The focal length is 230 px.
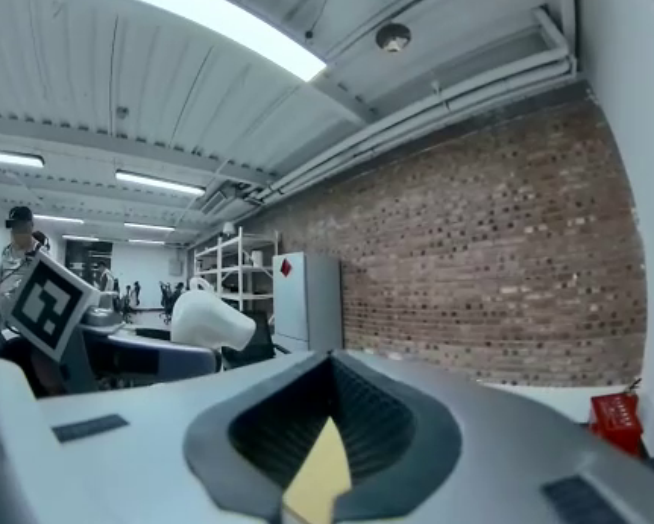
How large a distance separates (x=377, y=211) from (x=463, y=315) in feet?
3.91

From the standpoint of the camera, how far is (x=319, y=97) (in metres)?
1.52

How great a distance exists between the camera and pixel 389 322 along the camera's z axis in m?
2.05

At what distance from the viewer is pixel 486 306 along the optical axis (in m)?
1.47

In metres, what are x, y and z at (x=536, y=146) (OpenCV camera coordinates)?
(1.486, -0.774, 1.139)

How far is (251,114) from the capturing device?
1875 mm

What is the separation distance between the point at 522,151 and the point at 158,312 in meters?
7.02

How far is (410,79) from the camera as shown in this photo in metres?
1.47

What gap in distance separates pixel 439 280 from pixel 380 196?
951 millimetres

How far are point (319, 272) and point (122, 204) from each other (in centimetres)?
445.2

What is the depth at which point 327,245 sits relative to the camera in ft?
8.62

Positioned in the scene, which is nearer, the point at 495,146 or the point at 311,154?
the point at 495,146

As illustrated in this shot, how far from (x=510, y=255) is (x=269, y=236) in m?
3.09

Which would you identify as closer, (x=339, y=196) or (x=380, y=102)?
(x=380, y=102)

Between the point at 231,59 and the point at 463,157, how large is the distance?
1934 millimetres

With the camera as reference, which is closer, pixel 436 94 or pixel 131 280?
pixel 436 94

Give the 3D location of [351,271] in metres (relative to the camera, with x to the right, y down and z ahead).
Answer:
(0.251, 0.097, 2.371)

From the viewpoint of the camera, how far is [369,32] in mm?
1059

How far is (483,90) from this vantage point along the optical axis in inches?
44.16

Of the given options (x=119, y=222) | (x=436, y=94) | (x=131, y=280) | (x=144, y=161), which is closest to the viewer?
(x=436, y=94)

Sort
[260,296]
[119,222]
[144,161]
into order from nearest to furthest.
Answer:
[144,161]
[260,296]
[119,222]

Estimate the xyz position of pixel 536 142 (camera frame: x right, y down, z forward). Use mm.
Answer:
(1493, -810, 1134)

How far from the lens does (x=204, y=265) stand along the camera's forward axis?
4.74 meters
